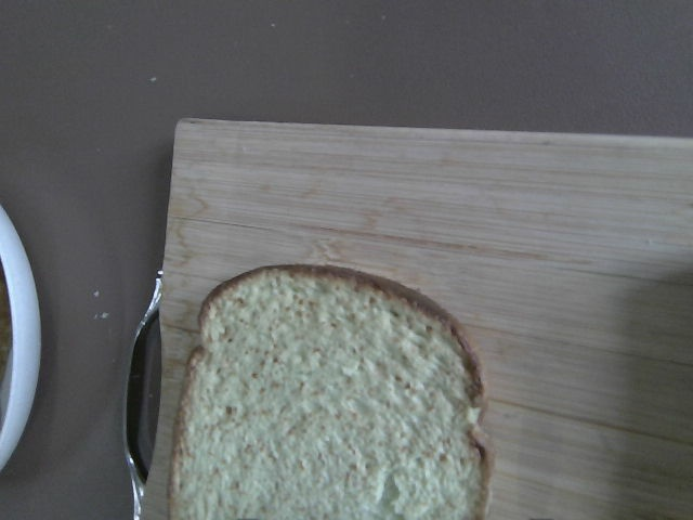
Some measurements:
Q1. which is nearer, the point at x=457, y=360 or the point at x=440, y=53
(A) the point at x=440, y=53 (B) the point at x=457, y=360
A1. B

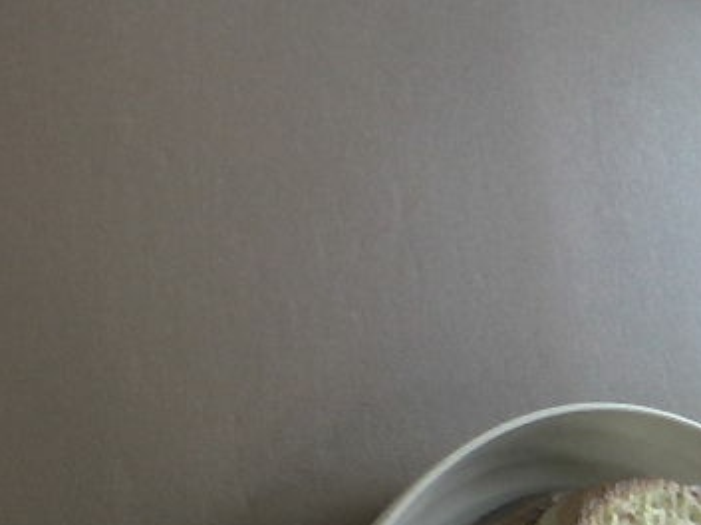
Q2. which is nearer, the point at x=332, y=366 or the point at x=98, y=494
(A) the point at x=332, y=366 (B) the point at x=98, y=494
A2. B

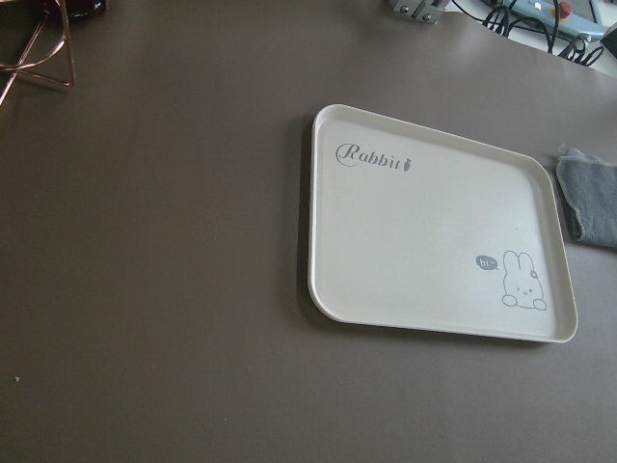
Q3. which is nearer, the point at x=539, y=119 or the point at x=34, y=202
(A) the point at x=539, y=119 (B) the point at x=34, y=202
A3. B

